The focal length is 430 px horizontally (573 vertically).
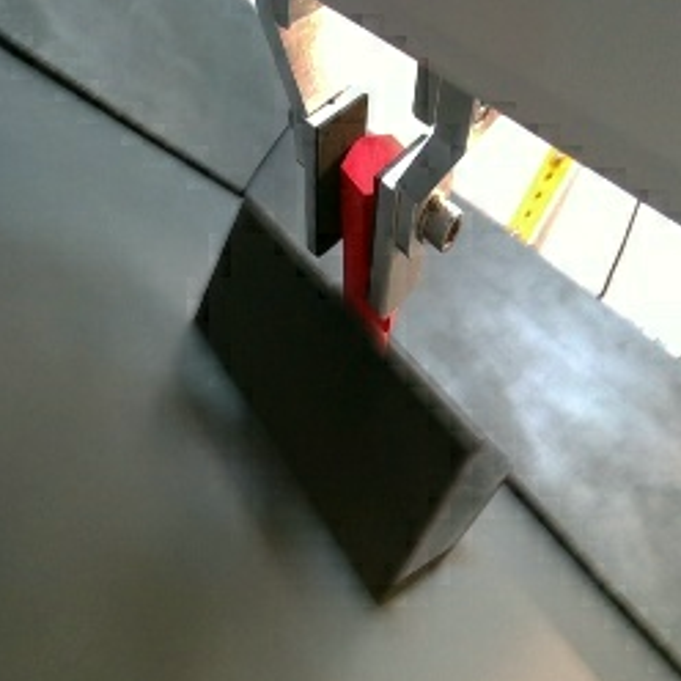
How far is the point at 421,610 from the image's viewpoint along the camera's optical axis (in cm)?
14.1

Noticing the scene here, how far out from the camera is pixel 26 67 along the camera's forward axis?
0.323m

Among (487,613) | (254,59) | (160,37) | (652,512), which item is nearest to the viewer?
(487,613)

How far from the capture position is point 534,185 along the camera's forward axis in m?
0.533

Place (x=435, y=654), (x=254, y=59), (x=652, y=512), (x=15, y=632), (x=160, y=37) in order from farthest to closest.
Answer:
(x=254, y=59), (x=160, y=37), (x=652, y=512), (x=435, y=654), (x=15, y=632)

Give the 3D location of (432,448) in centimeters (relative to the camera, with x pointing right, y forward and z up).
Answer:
(2.7, 12.4, -2.4)

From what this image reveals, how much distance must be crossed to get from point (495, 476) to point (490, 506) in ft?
0.315

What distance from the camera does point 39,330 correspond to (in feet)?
0.395

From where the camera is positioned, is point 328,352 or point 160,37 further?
point 160,37

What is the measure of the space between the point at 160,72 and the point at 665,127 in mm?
465

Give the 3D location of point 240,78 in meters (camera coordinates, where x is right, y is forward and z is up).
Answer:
(-0.121, 0.516, 0.237)

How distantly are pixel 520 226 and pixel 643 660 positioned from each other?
37.1 cm

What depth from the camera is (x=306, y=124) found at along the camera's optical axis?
0.123m

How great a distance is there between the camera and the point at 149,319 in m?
0.166

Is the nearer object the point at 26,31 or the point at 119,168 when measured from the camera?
the point at 119,168

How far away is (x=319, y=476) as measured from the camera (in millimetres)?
144

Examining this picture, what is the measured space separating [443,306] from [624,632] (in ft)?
0.776

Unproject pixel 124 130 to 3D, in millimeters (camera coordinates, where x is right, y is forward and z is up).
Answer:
(-196, 385, 143)

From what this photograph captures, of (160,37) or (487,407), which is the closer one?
(487,407)

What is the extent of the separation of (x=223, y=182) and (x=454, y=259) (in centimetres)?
26.8

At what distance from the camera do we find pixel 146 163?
34.5 cm

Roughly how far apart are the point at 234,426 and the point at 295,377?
0.025 meters

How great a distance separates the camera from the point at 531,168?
575mm
